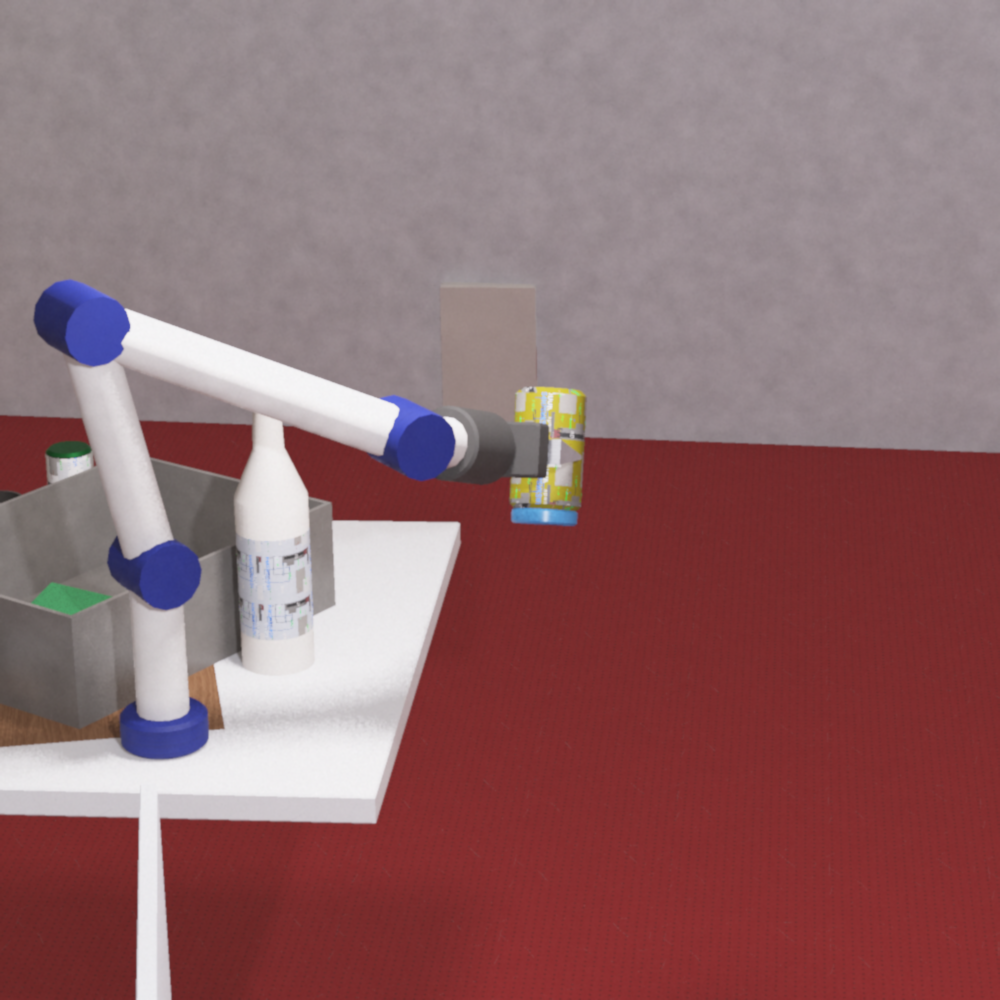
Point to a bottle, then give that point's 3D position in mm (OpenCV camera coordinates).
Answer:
[273, 558], at (-232, 60, 3091)

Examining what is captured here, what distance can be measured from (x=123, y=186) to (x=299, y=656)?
3.410 meters

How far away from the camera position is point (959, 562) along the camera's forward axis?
18.611ft

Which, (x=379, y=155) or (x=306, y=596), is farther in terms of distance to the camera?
(x=379, y=155)

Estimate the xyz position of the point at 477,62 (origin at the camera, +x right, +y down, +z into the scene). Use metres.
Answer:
(-0.046, -0.895, 6.167)

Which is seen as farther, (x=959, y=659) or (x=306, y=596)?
(x=959, y=659)

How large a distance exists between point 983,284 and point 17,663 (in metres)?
3.479

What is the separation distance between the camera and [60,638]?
2.995 meters

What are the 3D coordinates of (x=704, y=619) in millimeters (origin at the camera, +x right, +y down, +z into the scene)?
(368, 215, 5433)

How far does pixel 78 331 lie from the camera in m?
2.763

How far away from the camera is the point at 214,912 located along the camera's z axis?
441.1cm

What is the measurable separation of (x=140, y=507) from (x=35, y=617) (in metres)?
0.220

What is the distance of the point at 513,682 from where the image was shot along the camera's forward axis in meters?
5.182

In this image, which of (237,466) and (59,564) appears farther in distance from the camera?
(237,466)

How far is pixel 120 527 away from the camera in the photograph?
2.877 meters

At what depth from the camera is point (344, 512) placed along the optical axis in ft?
19.673

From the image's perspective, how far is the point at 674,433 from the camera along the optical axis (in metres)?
6.366

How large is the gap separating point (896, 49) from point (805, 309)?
57.1 centimetres
